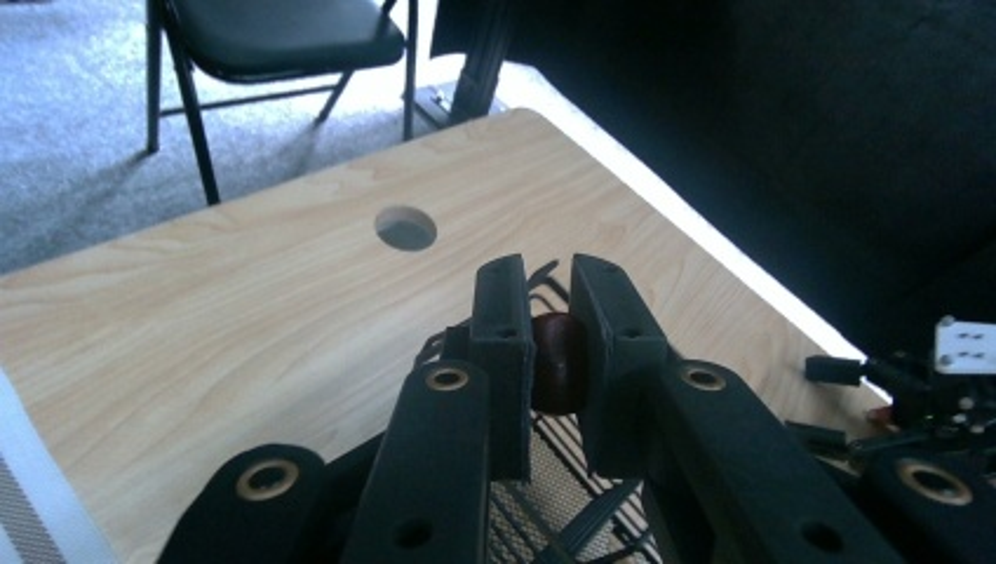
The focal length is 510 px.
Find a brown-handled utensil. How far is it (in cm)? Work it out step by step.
Pixel: (557, 358)
Opposite edges: (559, 313), (559, 414)
Apparent span = 414 - 313 = 101 px
Real span ≈ 1.8 cm
Distance = focal length * real span / apparent span = 510 * 1.8 / 101 = 9.1 cm
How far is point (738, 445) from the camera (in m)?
0.058
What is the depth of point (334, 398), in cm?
30.8
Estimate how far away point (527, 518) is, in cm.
29.7
